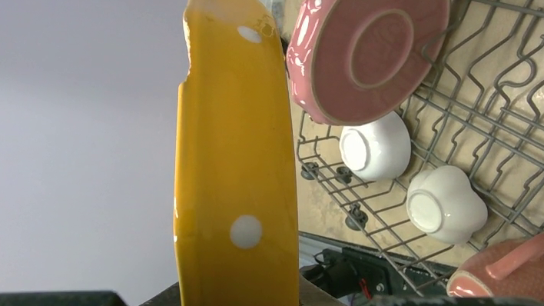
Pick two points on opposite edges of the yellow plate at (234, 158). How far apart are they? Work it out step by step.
Physical size ≈ 2.5 cm
Edges: (175, 172), (293, 172)
Size in pixels = 293 − 175 = 118 px
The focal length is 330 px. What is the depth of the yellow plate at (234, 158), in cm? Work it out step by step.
Distance from the camera = focal length × physical size ÷ size in pixels = 330 × 2.5 ÷ 118 = 7.0 cm
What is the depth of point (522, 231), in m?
0.338
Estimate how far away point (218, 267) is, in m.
0.064
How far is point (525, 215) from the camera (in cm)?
33.8
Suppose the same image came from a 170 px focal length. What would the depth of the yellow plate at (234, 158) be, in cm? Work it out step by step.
Distance from the camera = focal length × physical size ÷ size in pixels = 170 × 2.5 ÷ 118 = 3.6 cm
